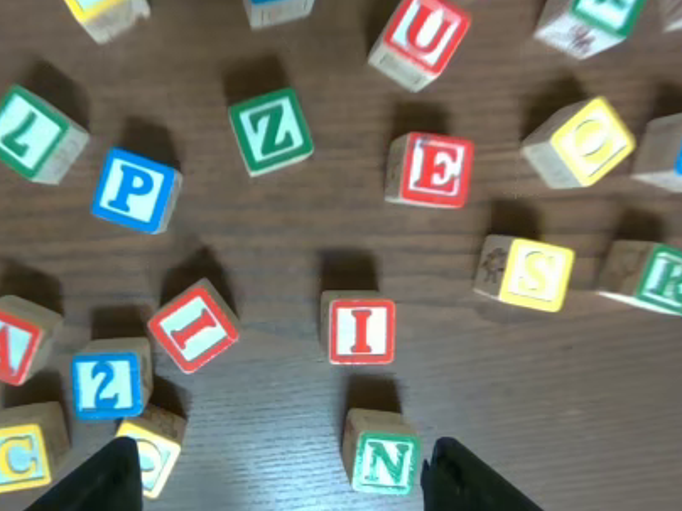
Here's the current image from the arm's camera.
1. If the green cube at <269, 123> is nudged a bit to the right in the camera view, does the horizontal gap between it and the yellow cube at <22, 444> shrink?
No.
2. Looking from the bottom of the picture upward, is the yellow cube at <22, 444> seen later than the green cube at <269, 123>?
No.
3. To help a person at the camera spot the green cube at <269, 123>, should I tell them it's right or left of the yellow cube at <22, 444>?
Right.
